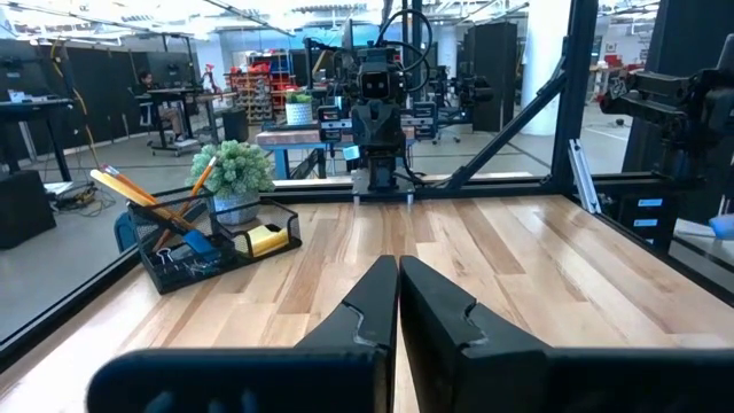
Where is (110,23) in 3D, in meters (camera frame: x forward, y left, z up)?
(4.140, 2.920, 2.096)

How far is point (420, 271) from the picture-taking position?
92 mm

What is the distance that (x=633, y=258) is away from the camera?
50.0 centimetres

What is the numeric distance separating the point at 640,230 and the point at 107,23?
5.311m

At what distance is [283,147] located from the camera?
1.810 m

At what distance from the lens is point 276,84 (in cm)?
433.5

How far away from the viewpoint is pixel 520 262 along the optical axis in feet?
1.667

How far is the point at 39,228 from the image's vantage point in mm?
2972

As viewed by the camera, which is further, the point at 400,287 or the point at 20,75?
the point at 20,75

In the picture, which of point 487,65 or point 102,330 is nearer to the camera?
point 102,330

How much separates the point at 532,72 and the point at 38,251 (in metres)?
4.816

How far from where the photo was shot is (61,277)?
2.279 m

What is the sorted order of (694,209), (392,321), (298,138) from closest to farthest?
(392,321) → (298,138) → (694,209)

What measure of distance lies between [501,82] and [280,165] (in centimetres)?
307.1

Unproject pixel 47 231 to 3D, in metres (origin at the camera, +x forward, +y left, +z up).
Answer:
(3.028, 2.655, -0.179)

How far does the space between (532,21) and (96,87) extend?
4.930m

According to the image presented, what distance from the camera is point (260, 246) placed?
0.551 metres
